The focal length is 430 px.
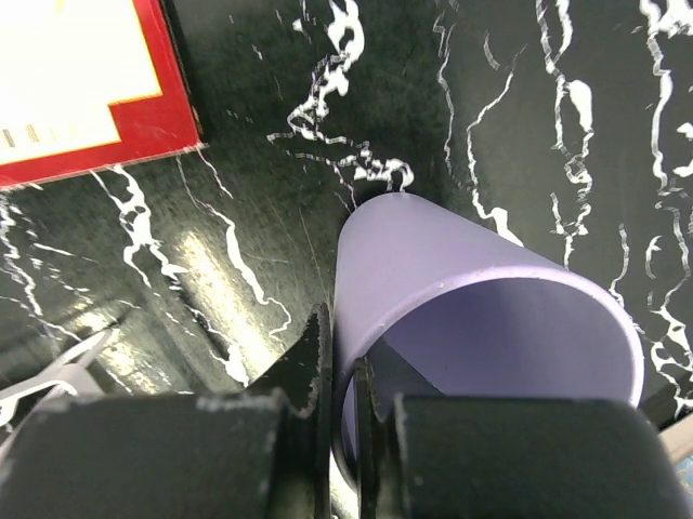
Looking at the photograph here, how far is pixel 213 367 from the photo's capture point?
0.844 ft

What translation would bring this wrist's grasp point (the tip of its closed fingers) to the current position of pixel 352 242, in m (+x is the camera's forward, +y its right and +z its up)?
(0.033, 0.002, 0.029)

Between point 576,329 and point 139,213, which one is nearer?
point 576,329

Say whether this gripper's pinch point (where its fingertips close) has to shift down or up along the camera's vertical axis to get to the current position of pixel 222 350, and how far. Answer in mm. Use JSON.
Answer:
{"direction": "down", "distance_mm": 33}

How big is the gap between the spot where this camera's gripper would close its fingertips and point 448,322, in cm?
6.7

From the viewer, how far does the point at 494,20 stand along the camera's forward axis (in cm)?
20.1

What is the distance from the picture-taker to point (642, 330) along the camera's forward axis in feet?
0.894

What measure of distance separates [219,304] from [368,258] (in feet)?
0.434

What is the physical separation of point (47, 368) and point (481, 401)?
0.289 meters

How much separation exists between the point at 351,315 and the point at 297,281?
13.3 centimetres

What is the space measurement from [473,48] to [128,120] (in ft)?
0.544

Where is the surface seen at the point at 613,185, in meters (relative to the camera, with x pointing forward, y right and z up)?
(0.235, 0.147, 0.044)

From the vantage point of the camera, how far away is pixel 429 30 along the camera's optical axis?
20.0cm

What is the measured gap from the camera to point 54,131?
18.8 cm

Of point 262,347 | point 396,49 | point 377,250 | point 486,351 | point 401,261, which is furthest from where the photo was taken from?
point 262,347

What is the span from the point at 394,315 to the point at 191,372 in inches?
7.95

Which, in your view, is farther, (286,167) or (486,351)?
(286,167)

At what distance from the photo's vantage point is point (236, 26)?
0.193 m

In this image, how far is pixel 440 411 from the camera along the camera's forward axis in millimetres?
36

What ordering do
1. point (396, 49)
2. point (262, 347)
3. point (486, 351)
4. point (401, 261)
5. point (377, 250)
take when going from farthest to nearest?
point (262, 347)
point (396, 49)
point (486, 351)
point (377, 250)
point (401, 261)

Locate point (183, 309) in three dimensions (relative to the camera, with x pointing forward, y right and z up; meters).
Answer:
(0.242, -0.096, -0.026)

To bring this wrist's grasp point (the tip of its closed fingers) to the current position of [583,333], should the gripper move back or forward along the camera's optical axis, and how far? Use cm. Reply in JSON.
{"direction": "back", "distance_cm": 2.0}

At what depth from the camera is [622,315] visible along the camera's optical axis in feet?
0.339

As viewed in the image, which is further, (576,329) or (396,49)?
(396,49)

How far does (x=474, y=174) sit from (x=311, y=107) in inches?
3.65

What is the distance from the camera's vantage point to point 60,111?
0.185 meters

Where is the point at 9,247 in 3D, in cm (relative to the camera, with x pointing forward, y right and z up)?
(22.1, -18.0, 0.9)
